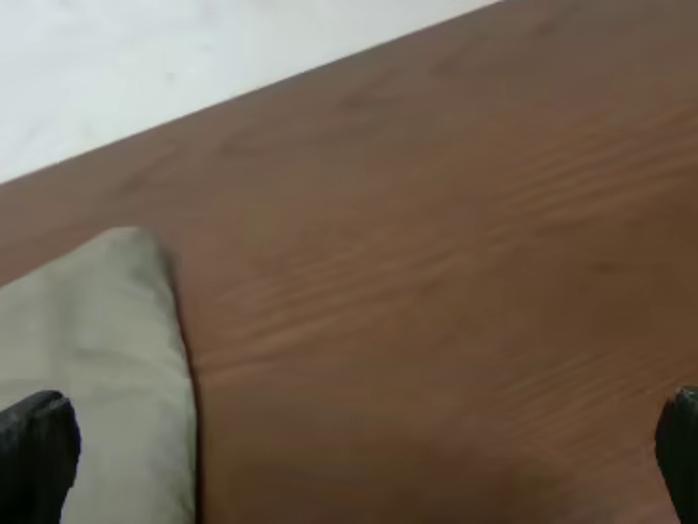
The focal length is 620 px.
[request] Along the approach direction, how far is the cloth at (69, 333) past the fingertips? Roughly is fine.
[reply] 8 in
[request] State whether the cloth appears left or right of the gripper.
[reply] Left
